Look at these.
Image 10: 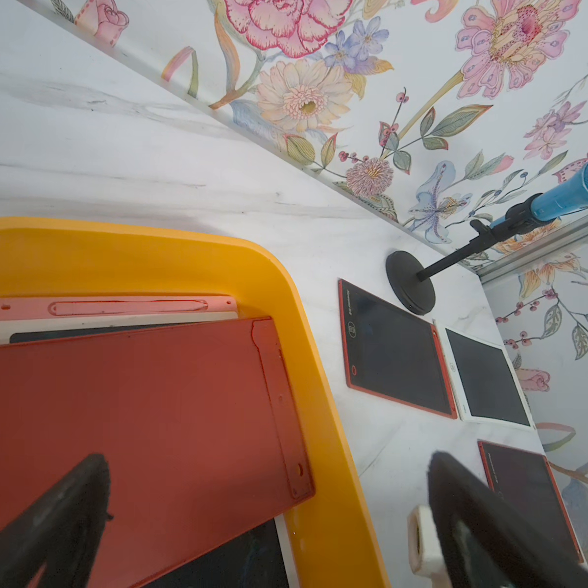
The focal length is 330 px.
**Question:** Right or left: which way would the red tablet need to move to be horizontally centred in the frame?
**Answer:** right

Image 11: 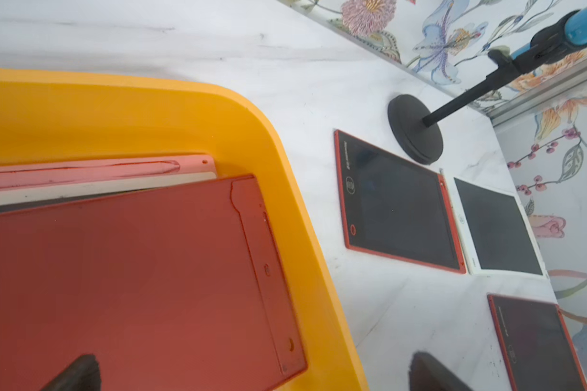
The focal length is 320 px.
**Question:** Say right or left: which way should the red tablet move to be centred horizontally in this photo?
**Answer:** right

